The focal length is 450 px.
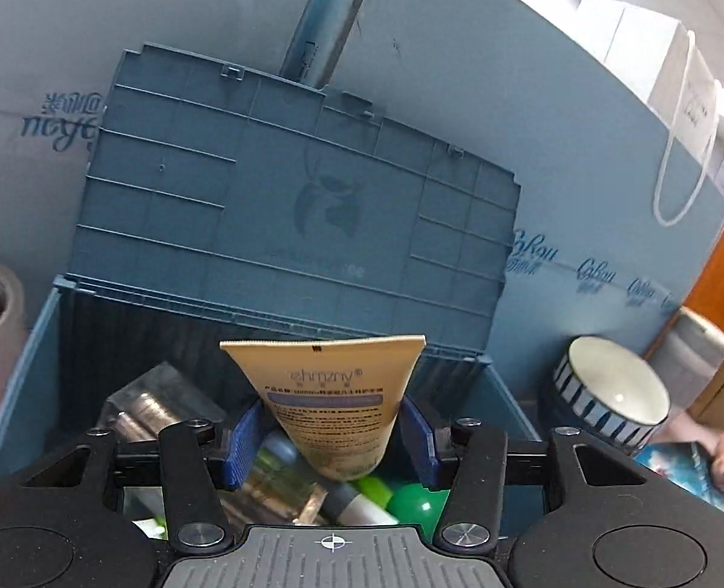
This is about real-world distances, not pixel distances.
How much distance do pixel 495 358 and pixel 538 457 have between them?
25.5cm

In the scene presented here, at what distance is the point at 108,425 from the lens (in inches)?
5.75

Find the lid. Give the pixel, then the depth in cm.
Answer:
[274,191], 17.8 cm

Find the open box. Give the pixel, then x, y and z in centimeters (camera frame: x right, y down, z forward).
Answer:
[26,360], at (-10.7, 2.2, 11.4)

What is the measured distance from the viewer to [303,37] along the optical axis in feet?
0.647

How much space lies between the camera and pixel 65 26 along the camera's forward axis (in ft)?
0.493

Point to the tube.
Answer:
(334, 396)

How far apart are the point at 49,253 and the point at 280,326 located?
0.487 feet

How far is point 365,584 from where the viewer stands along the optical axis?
5.2cm

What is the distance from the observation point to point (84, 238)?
149mm

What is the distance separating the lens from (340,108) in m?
0.184

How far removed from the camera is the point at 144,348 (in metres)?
0.172

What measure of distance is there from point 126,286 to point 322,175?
0.302 feet

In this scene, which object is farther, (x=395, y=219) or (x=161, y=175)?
(x=395, y=219)

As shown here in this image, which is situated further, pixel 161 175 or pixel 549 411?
pixel 549 411

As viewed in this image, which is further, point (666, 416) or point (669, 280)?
point (669, 280)

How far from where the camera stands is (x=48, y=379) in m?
0.142

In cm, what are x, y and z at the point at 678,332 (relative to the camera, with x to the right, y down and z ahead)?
(35.2, 4.2, 40.9)

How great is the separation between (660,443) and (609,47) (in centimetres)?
43.8

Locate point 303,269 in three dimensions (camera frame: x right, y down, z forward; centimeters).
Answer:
(-2.5, -1.0, 18.8)
